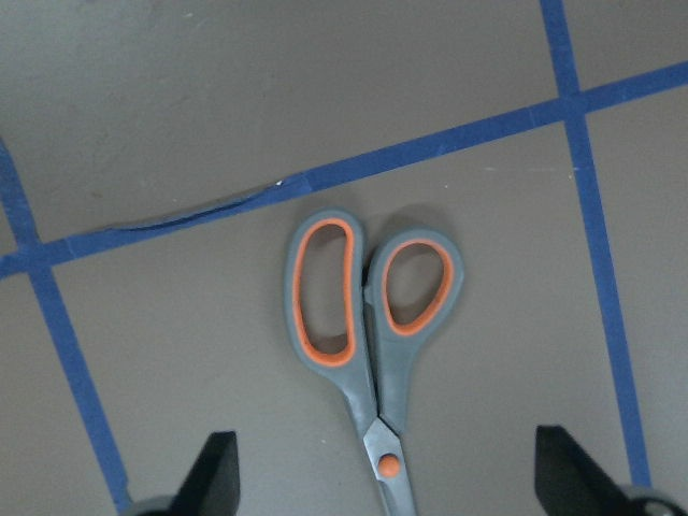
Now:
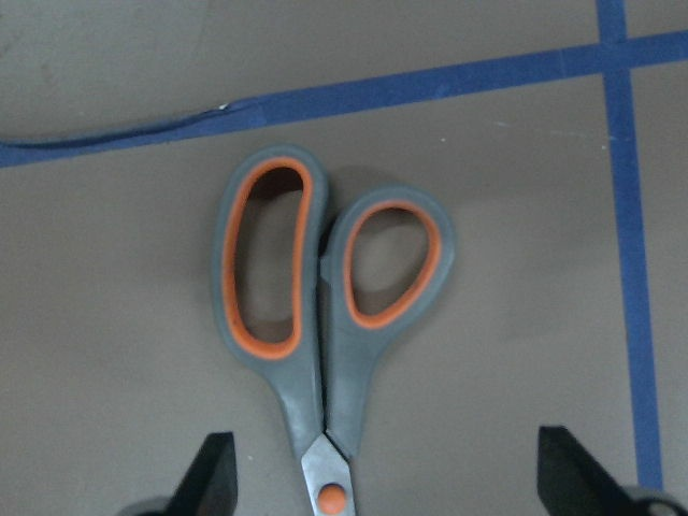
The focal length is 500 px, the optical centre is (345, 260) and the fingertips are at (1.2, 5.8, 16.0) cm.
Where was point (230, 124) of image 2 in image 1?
[285, 194]
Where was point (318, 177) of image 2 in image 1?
[357, 229]
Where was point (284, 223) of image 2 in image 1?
[333, 262]
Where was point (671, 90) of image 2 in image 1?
[618, 126]
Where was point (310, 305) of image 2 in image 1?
[359, 324]
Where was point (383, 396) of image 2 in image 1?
[420, 384]
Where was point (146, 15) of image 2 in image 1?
[215, 122]
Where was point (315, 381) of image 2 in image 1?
[368, 378]
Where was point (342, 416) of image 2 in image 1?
[391, 403]
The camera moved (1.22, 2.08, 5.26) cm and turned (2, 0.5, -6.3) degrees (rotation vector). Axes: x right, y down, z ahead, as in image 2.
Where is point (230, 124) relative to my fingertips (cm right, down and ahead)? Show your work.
Same point in image 1: (285, 194)
Lens distortion: small
Corrected for the turn = (285, 194) rotated by (-2, -0.5, 6.3) degrees = (287, 205)
Shift in y = 205 - 124 = 81 px
Pixels from centre = 205 - 260 = -55 px
Depth = (focal length * move down - pixels from centre * move ahead) / shift = (500 * 2.08 - (-55) * 5.26) / 81 = (1040 - (-289.3)) / 81 = 1329.3 / 81 = 16.4 cm
Right of the camera = (x - centre x) * depth / focal length = (230 - 345) * 16.4 / 500 = -3.8 cm
Down from the camera = (y - centre y) * depth / focal length = (124 - 260) * 16.4 / 500 = -4.5 cm
Offset = (right, down, depth) - fingertips = (-3.8, -4.5, 16.4) - (1.2, 5.8, 16.0) = (-5.0, -10.3, 0.4) cm
Between the fingers? no
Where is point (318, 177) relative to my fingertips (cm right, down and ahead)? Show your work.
Same point in image 1: (357, 229)
Lens distortion: small
Corrected for the turn = (357, 229) rotated by (-2, -0.5, 6.3) degrees = (355, 248)
Shift in y = 248 - 177 = 71 px
Pixels from centre = 248 - 260 = -12 px
Depth = (focal length * move down - pixels from centre * move ahead) / shift = (500 * 2.08 - (-12) * 5.26) / 71 = (1040 - (-63.12)) / 71 = 1103.12 / 71 = 15.5 cm
Right of the camera = (x - centre x) * depth / focal length = (318 - 345) * 15.5 / 500 = -0.8 cm
Down from the camera = (y - centre y) * depth / focal length = (177 - 260) * 15.5 / 500 = -2.6 cm
Offset = (right, down, depth) - fingertips = (-0.8, -2.6, 15.5) - (1.2, 5.8, 16.0) = (-2.0, -8.4, -0.5) cm
Between the fingers? no
